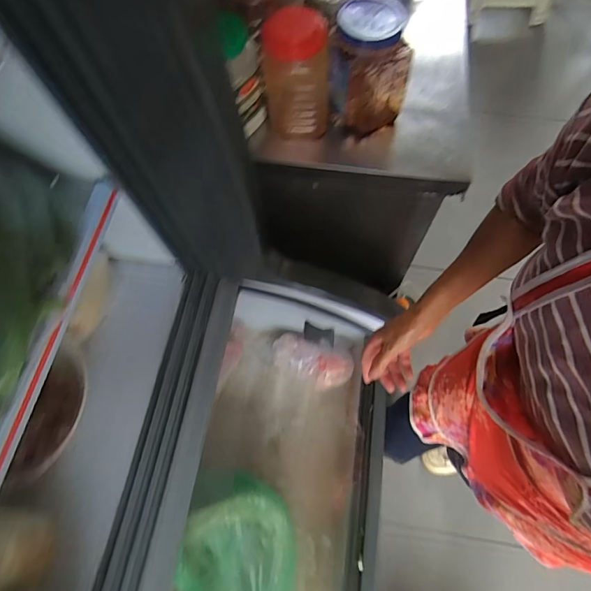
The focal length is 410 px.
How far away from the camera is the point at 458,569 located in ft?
3.769

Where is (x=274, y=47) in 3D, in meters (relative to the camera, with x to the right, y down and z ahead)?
(-0.029, -0.338, 0.524)

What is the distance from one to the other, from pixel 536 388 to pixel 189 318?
0.479 metres

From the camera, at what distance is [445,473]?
1202mm

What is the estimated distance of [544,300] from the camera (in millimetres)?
282

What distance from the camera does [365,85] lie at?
2.026ft

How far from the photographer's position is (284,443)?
2.994ft

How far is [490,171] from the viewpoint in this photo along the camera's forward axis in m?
1.453

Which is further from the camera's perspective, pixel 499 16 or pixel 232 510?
pixel 499 16

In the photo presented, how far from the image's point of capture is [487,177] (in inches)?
57.27

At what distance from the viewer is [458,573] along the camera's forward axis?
114.5cm

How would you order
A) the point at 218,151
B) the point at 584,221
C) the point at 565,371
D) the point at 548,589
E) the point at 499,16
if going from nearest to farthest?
1. the point at 584,221
2. the point at 565,371
3. the point at 218,151
4. the point at 548,589
5. the point at 499,16

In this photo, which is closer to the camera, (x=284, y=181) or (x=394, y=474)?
(x=284, y=181)

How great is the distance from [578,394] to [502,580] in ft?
3.725

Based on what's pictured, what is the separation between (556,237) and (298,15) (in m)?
0.459

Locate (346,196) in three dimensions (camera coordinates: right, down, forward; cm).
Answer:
(9.9, -19.2, 76.2)

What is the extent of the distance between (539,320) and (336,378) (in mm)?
594

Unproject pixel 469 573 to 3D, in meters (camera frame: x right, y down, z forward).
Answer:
(0.462, 0.723, 1.140)

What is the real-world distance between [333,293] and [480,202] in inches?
42.20

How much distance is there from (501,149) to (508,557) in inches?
50.44

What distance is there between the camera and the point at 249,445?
2.944 feet

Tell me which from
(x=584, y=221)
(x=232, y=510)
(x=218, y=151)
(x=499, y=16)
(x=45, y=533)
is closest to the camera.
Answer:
(x=584, y=221)

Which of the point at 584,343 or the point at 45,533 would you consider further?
the point at 45,533
